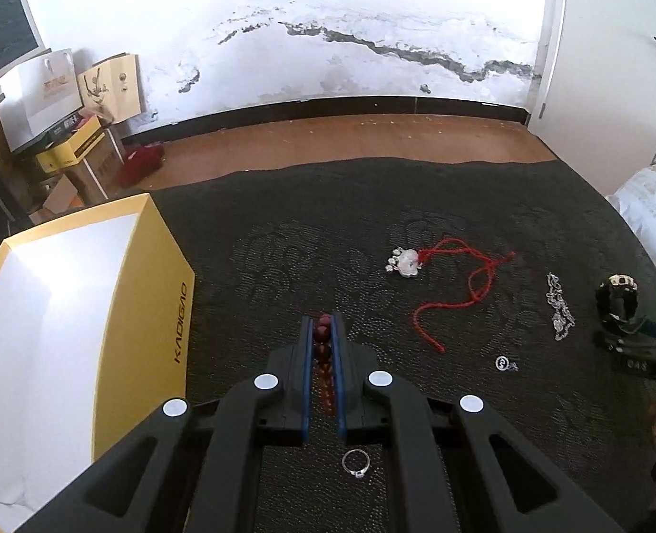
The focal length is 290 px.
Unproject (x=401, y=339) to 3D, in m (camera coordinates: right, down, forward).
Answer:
(0.060, 0.061, 0.231)

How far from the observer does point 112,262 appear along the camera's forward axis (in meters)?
0.192

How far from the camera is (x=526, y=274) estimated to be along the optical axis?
261 mm

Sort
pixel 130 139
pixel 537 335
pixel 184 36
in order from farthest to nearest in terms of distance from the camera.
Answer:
pixel 130 139 > pixel 184 36 > pixel 537 335

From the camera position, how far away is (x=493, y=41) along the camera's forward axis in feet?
3.379

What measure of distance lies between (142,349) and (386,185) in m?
0.312

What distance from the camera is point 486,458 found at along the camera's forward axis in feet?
0.149

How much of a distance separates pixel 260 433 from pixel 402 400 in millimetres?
37

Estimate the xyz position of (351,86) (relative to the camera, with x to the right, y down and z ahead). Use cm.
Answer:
(12.5, -89.9, 126.2)

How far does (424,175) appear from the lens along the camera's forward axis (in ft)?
1.173

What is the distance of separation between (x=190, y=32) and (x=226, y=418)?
151.6 cm

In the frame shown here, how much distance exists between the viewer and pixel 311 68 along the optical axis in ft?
3.824

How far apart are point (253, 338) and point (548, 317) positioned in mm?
284

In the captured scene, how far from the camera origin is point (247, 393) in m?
0.071

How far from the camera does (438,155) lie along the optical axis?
1.167 metres

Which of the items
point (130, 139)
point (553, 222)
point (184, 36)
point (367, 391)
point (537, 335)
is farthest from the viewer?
point (130, 139)

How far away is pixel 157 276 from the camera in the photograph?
18.9 centimetres

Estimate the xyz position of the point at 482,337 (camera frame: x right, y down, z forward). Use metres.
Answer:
(0.136, 0.064, 0.226)

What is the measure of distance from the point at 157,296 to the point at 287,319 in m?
0.110

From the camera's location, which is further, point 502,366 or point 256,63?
point 256,63

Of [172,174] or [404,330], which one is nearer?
[404,330]

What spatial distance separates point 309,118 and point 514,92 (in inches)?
50.00

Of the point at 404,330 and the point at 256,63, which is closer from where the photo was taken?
the point at 404,330
